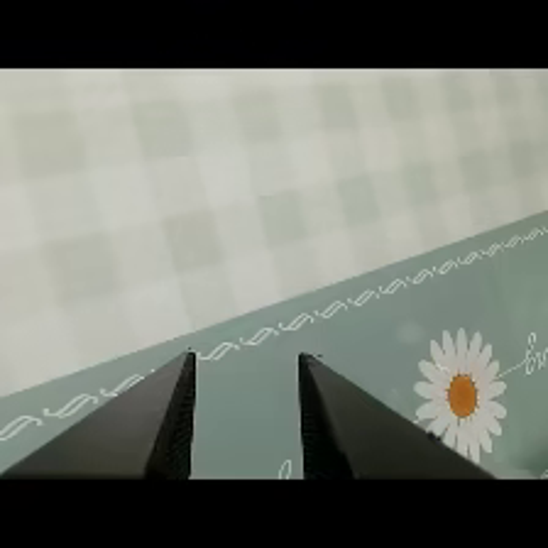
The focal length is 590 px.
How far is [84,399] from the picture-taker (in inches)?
13.84

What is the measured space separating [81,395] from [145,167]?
0.15 metres

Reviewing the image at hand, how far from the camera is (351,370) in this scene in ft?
1.51

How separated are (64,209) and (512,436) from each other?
1.477 feet

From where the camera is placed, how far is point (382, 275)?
0.49 m

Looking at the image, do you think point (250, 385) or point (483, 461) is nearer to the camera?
point (250, 385)

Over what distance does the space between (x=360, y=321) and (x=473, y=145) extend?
0.23 m

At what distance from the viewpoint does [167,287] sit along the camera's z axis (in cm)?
38.7

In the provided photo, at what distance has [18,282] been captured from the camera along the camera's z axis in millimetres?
339

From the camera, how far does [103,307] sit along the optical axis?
36.4 centimetres

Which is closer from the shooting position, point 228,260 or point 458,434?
point 228,260

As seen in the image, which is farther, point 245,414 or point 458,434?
point 458,434

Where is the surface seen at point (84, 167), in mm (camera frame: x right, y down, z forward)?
(-106, -72, 365)

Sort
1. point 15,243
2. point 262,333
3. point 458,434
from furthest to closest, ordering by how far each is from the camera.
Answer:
1. point 458,434
2. point 262,333
3. point 15,243

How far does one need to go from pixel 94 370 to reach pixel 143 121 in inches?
6.51

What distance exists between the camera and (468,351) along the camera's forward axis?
0.53 m

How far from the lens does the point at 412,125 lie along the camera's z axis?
52.1 centimetres

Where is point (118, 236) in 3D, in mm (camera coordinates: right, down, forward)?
(-87, -30, 373)

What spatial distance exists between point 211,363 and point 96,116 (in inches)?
6.97

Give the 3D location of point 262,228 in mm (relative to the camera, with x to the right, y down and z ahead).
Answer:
(5, -40, 430)

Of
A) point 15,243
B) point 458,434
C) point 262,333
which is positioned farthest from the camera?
point 458,434

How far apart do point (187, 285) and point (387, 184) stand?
0.21 m

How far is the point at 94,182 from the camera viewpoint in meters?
0.37
